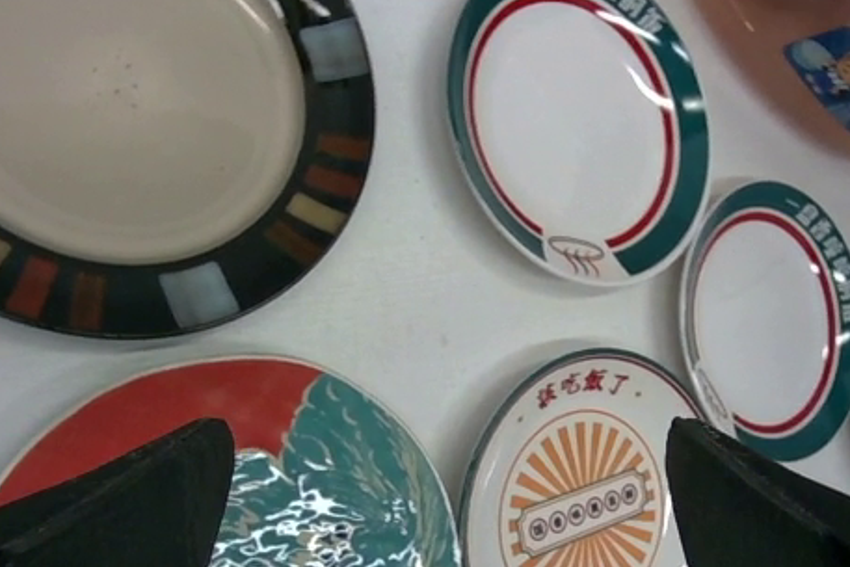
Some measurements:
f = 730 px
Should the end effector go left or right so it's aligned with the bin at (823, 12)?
Right
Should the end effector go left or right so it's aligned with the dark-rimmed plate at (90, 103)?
Left
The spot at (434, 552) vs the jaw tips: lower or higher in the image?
Lower
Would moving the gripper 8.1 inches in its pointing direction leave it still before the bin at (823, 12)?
Yes
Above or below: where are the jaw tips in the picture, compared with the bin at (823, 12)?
Below
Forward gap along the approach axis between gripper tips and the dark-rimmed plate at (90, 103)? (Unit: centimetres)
Approximately 19.5 centimetres
